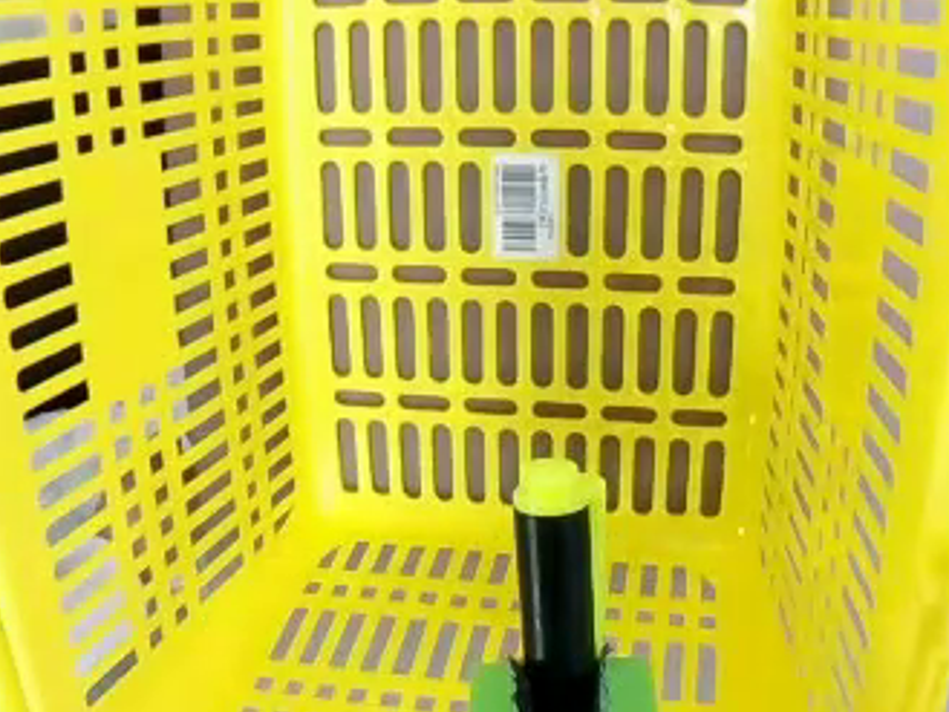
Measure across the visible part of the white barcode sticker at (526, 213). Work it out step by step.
Real size ≈ 3.9 cm
Opposite edges: (526, 154), (526, 257)
Size in pixels = 257 - 154 = 103 px
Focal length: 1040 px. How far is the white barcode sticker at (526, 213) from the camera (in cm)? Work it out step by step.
Depth = focal length * real size / size in pixels = 1040 * 3.9 / 103 = 39.4 cm
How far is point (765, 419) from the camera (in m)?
0.391
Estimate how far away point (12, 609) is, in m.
0.266
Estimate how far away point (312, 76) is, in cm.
37.6
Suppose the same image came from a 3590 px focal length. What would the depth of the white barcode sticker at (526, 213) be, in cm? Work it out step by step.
Depth = focal length * real size / size in pixels = 3590 * 3.9 / 103 = 135.9 cm
